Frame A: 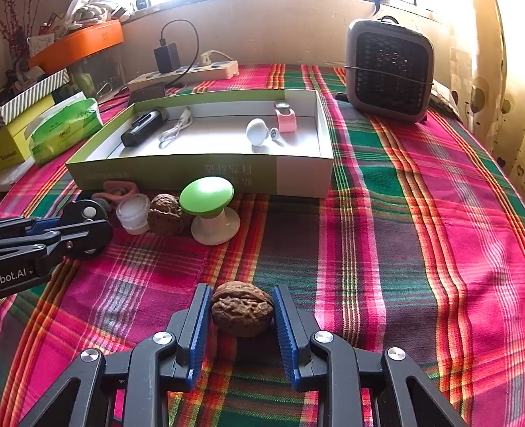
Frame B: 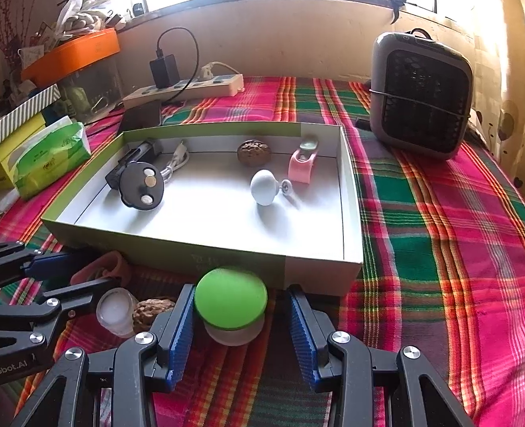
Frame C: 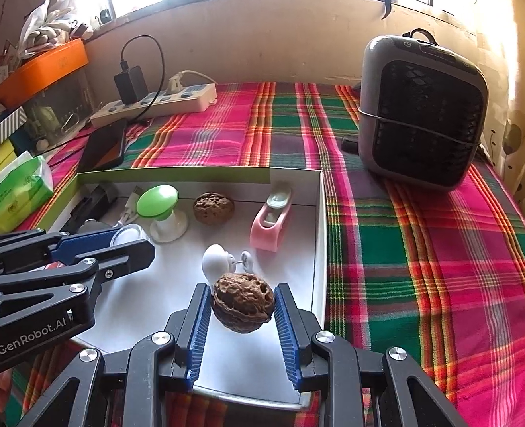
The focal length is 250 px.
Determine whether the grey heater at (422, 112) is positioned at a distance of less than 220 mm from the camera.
Yes.
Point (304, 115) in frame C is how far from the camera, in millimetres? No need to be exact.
317 mm.
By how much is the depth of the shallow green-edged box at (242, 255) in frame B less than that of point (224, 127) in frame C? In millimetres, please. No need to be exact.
185 mm.
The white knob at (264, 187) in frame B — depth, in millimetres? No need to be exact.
173 mm.
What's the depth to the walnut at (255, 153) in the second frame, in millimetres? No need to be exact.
206 mm.
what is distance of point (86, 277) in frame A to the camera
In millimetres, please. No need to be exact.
136 mm.
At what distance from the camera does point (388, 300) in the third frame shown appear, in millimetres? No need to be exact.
135 mm.
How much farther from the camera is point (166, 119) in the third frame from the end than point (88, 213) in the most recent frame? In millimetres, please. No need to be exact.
106 mm.
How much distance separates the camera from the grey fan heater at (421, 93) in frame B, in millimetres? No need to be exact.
187 mm.
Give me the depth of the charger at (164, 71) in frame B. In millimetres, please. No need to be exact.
395 mm.
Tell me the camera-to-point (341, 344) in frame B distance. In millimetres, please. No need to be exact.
73 mm.
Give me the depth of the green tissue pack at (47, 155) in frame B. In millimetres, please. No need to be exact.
245 mm.
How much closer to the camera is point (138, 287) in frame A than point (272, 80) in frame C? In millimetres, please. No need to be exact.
327 mm.
